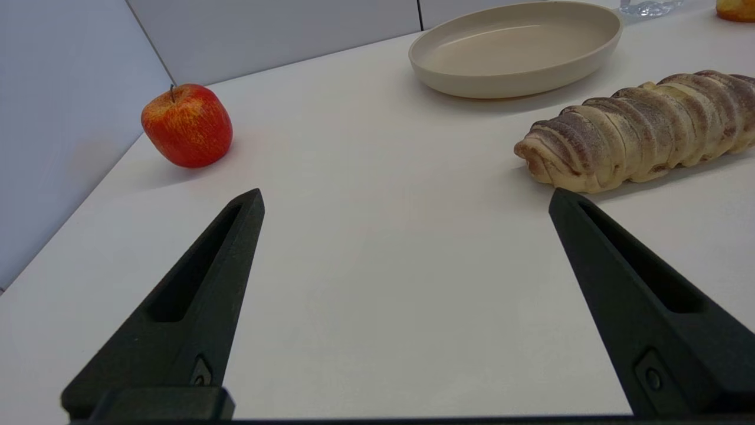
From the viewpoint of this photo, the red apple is 35.7 cm away.
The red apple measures 7.6 cm across.
